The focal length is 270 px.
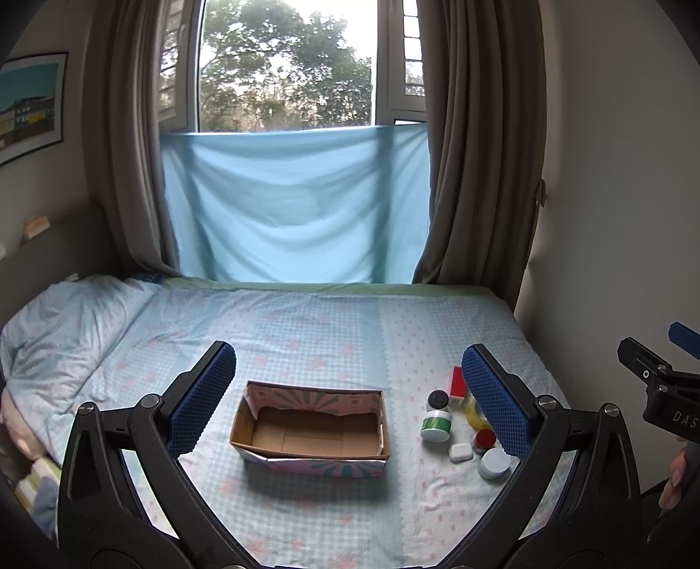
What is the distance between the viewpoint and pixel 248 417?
1.681 feet

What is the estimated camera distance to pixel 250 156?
105.1 cm

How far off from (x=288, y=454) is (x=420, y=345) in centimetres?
52.2

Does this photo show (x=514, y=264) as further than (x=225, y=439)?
Yes

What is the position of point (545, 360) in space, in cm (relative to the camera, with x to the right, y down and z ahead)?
(77.2, 36.3, 80.9)

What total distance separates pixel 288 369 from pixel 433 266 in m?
0.712

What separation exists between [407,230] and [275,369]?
830mm

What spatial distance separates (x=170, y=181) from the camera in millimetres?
1081

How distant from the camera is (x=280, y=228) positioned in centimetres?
119.3

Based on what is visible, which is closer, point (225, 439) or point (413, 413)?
point (225, 439)

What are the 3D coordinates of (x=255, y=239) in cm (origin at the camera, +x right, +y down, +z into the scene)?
(-44.7, -13.8, 122.0)

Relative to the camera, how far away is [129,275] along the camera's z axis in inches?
39.07

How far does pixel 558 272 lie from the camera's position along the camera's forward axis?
0.785m

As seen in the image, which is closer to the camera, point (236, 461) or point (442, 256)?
point (236, 461)

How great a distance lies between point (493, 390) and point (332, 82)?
1.206m

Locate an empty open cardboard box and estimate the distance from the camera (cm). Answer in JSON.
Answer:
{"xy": [311, 426], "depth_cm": 55.3}

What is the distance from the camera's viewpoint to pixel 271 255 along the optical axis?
1.255 meters

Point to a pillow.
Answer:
(65, 324)

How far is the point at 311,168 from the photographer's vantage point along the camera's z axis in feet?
3.537
